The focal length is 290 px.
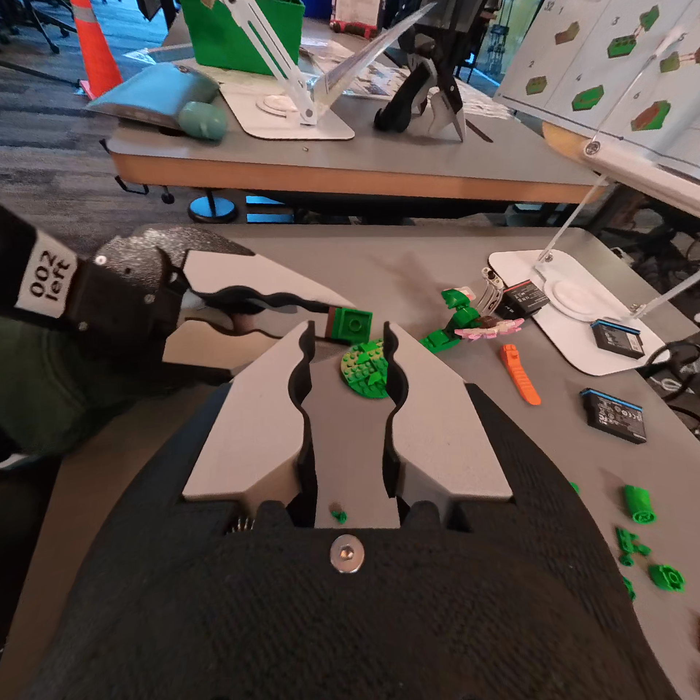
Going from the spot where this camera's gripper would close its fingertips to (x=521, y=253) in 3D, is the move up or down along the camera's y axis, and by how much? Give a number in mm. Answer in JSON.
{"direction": "up", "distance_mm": 139}

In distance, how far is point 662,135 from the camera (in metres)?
0.28

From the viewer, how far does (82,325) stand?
166 mm

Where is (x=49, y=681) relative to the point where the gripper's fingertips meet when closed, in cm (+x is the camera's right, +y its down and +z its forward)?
(-4.1, 5.9, -11.3)

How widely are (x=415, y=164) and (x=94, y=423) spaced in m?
0.49

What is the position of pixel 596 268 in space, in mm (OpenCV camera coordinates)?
(406, -134, 484)

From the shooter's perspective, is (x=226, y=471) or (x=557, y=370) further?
(x=557, y=370)

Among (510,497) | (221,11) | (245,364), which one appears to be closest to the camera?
(510,497)

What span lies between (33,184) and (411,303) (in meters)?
2.19

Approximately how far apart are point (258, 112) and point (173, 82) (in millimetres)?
120

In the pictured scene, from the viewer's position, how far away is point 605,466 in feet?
0.91

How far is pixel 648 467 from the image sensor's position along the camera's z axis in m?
0.28

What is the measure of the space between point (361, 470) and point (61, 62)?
13.776 feet

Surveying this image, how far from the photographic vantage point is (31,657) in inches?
6.21

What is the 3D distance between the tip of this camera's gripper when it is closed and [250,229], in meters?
0.33

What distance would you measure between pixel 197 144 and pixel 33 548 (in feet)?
1.37

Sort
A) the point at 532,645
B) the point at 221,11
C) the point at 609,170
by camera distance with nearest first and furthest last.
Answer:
the point at 532,645 → the point at 609,170 → the point at 221,11

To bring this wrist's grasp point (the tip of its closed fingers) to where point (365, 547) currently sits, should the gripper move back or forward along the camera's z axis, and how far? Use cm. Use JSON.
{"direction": "back", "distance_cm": 10.2}

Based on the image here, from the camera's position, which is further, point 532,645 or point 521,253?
point 521,253

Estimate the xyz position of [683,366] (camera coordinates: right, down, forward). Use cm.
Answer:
(36.6, 1.8, 32.2)

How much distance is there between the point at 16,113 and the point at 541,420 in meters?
3.27

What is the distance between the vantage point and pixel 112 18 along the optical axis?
3.50m

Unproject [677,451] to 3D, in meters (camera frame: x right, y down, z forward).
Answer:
(0.332, 0.103, 0.298)

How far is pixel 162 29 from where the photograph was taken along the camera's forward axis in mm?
3524

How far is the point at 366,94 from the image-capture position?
606mm

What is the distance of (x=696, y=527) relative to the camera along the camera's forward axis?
0.26 metres

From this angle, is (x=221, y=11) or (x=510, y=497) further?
(x=221, y=11)
